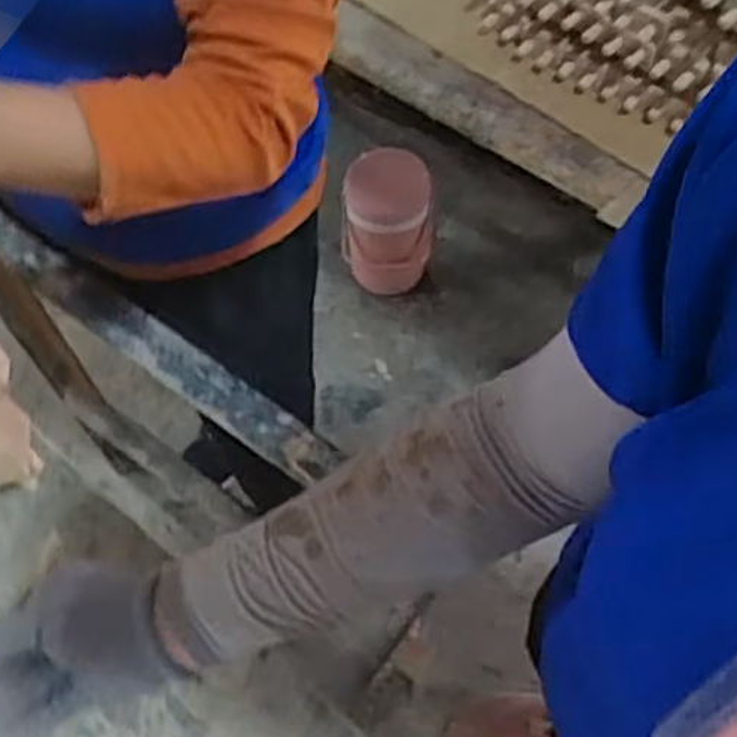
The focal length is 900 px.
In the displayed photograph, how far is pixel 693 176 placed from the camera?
0.276m

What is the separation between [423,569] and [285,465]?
27.1 centimetres

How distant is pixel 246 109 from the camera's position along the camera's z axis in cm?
48.9

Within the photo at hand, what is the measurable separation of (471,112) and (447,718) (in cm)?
86.4

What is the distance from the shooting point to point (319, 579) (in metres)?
0.453

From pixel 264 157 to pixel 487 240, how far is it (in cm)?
126.0

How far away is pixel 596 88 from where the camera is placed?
90.3 centimetres

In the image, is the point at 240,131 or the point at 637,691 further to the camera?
the point at 240,131

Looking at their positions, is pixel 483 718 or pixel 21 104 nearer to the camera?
pixel 21 104

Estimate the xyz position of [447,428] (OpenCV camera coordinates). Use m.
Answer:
(0.038, 0.029, 0.444)

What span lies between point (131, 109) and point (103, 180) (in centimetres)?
4.3

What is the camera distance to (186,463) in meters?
1.208

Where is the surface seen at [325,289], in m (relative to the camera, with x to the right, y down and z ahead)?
(-0.082, -0.150, 1.701)

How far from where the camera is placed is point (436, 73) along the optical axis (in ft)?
2.995

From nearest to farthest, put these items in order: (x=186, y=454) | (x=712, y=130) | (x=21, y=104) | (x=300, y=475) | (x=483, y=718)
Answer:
(x=712, y=130), (x=21, y=104), (x=300, y=475), (x=186, y=454), (x=483, y=718)

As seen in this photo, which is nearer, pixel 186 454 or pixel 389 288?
pixel 186 454

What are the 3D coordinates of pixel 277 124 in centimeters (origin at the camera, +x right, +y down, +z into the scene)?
(-5.2, -13.9, 50.4)

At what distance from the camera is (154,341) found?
747mm

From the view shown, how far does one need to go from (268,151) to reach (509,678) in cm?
106.0

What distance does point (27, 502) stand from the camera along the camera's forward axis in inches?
25.41

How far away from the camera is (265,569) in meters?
0.459

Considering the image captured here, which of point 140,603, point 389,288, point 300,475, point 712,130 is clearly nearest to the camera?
point 712,130

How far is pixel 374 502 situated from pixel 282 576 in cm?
6.2
